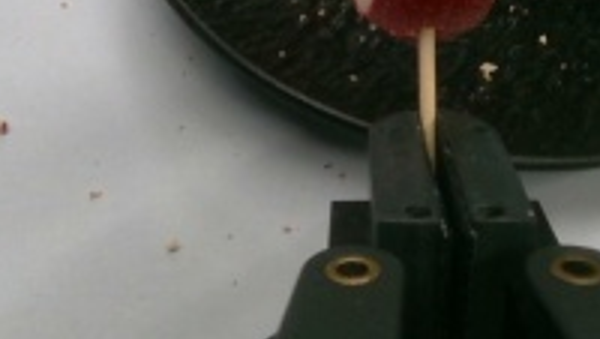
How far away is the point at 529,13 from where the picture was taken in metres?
0.203

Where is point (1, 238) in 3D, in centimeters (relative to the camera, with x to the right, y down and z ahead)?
(-6.7, 1.5, 15.4)

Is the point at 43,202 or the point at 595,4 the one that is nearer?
the point at 43,202

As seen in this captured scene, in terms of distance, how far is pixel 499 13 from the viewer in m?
0.202

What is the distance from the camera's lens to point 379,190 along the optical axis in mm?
84

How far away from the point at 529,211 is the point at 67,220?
0.116m

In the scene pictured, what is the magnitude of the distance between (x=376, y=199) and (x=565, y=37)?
0.472 ft

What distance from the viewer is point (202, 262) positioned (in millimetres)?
154

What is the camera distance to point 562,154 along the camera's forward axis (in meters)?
0.154

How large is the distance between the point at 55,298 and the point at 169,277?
24mm

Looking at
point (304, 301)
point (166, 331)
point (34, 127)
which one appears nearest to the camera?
point (304, 301)

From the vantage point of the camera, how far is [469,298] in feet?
0.252

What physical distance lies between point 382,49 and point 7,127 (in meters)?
0.101

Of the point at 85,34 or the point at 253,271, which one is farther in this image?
the point at 85,34

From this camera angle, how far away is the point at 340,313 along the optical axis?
6.5cm

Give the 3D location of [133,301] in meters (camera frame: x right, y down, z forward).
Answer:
(-0.036, 0.029, 0.148)

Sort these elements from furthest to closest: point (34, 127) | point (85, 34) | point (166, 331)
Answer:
1. point (85, 34)
2. point (34, 127)
3. point (166, 331)

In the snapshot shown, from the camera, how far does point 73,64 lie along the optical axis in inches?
7.31

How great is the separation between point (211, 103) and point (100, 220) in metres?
0.044

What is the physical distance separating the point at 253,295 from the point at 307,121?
0.174 feet

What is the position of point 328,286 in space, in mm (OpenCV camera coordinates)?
(3, 12, 70)

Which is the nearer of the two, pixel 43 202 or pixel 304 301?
pixel 304 301

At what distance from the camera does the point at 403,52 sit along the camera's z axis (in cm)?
18.5
